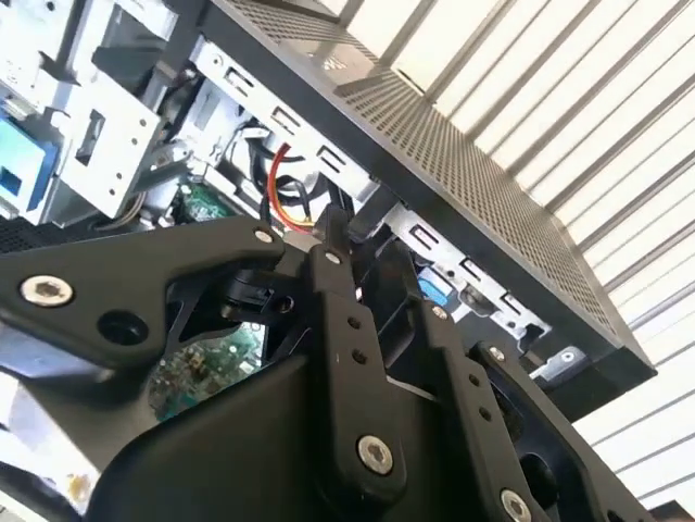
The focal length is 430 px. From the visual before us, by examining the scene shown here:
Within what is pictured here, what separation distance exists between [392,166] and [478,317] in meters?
0.09

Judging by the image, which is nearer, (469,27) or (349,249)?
(349,249)

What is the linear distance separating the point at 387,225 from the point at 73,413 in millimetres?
132

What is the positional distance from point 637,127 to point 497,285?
0.665ft

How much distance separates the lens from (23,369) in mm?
62

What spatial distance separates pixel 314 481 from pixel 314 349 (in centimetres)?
2.7

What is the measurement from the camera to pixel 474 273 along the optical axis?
0.566 feet

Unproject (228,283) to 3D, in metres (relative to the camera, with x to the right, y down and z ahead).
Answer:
(-0.028, 0.006, 0.103)

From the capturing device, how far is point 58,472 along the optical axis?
0.199ft

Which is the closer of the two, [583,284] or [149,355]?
[149,355]

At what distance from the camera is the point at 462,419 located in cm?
7.9

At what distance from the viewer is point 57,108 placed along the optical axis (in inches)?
7.45

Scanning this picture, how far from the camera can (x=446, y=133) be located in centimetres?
26.0

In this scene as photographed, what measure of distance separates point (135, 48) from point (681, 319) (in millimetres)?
412

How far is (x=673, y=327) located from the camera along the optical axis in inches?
13.31

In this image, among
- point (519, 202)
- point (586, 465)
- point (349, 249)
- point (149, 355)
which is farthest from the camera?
point (519, 202)

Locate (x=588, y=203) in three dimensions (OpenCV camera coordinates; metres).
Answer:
(0.177, -0.041, 0.313)

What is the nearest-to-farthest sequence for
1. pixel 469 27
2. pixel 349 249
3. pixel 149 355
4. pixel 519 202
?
pixel 149 355, pixel 349 249, pixel 519 202, pixel 469 27

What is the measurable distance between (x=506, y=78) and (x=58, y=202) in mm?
287

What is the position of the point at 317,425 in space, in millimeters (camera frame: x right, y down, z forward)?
(-5, 27, 70)

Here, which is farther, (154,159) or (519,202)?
(154,159)

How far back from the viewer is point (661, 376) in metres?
0.36

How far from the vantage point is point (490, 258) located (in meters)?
0.17
